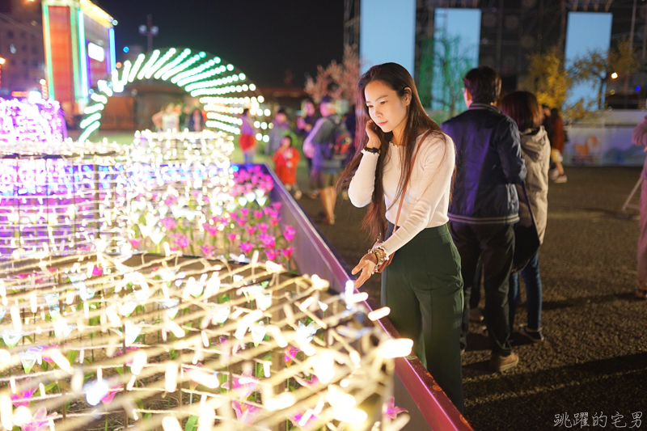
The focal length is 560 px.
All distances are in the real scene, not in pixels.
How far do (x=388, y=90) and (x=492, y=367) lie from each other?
6.97ft

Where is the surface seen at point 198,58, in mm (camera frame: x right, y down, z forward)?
(-2718, -3413, 12273)

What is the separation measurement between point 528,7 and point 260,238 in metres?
24.2

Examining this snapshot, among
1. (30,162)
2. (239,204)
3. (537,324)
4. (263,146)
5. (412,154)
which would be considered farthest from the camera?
(263,146)

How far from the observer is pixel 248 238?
5547 mm

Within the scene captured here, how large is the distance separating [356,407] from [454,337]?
73 cm

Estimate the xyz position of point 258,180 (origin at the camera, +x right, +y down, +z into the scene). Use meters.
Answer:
(-0.92, -0.49, 8.02)

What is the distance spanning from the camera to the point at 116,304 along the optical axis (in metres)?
2.61

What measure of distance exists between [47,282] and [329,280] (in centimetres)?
175

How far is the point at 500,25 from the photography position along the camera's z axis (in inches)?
986

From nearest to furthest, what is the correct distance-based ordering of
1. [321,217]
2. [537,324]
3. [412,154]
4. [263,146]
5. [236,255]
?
[412,154] < [537,324] < [236,255] < [321,217] < [263,146]

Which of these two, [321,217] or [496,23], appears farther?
[496,23]

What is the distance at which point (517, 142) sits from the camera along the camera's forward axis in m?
3.18

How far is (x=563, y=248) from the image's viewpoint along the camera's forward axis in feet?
21.9

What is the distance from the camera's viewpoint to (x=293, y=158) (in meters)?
10.7

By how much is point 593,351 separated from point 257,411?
272cm

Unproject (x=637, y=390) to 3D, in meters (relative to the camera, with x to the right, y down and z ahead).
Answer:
(1.76, 0.98, 3.15)

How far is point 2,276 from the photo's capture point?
3.50 meters

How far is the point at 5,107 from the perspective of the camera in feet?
11.4

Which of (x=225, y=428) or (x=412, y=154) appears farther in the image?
(x=412, y=154)

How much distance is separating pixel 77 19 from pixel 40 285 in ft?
34.0

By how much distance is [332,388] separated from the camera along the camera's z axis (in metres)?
1.61

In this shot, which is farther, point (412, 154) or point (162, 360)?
point (162, 360)
